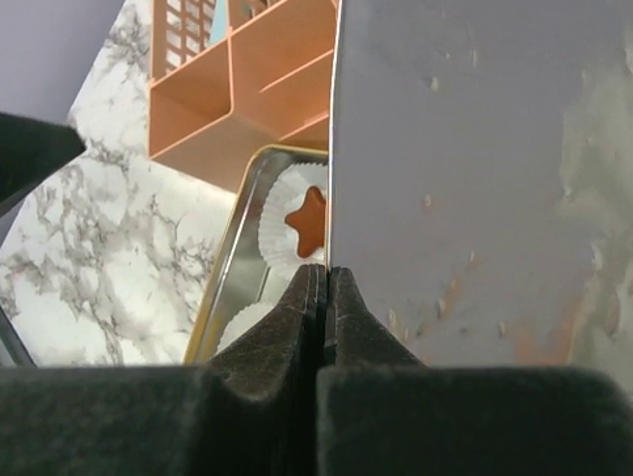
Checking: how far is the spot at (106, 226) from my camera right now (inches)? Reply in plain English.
The spot at (106, 226) sits 21.3 inches from the camera.
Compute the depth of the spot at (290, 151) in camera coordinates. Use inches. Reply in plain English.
In this image, the depth of the spot at (290, 151) is roughly 13.2 inches.
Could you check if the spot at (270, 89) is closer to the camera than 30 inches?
Yes.
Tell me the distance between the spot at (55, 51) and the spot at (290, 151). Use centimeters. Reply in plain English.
Measured in 3D, the distance from the spot at (55, 51) to the spot at (290, 151) is 48.4 centimeters.
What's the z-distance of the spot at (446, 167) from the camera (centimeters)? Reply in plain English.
The camera is separated from the spot at (446, 167) by 16.0 centimeters.
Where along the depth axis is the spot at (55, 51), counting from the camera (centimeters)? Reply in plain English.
The spot at (55, 51) lies at roughly 65.7 centimeters from the camera.
